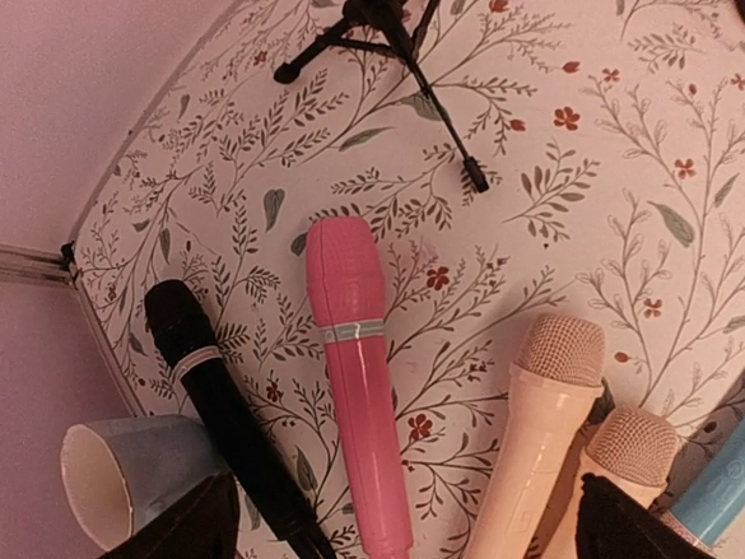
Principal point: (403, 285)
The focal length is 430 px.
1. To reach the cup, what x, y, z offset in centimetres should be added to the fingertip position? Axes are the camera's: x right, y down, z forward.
[-15.3, 5.0, 10.0]
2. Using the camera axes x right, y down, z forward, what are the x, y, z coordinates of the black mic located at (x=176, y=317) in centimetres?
[-16.0, 2.2, 27.7]
